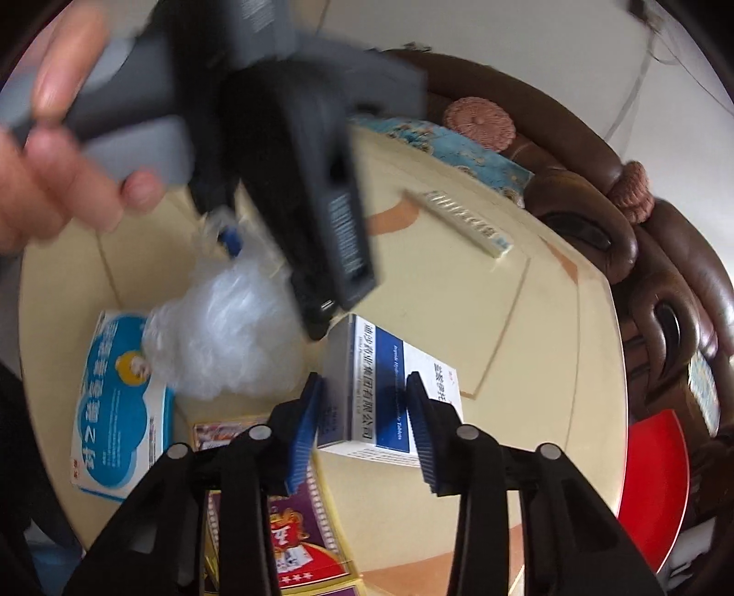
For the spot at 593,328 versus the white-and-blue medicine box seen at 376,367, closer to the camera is the white-and-blue medicine box seen at 376,367.
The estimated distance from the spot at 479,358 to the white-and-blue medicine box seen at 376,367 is 12 centimeters.
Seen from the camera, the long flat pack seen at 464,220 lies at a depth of 33 centimeters.
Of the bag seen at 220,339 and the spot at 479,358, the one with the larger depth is the spot at 479,358.
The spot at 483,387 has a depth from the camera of 19 centimeters.
